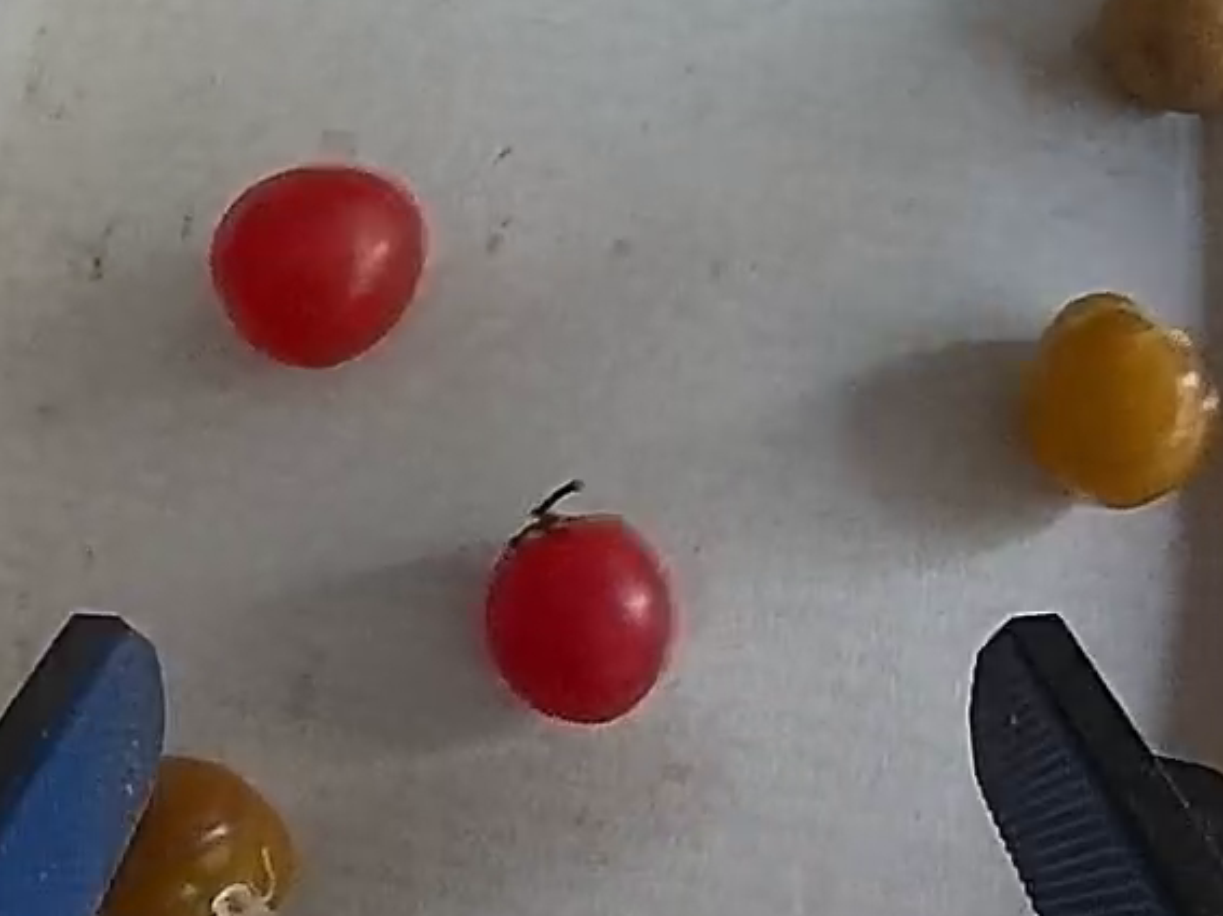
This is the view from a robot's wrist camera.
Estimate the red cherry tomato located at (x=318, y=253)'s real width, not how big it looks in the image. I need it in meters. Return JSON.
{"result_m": 0.02}

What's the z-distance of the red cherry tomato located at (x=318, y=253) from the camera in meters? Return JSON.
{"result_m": 0.14}

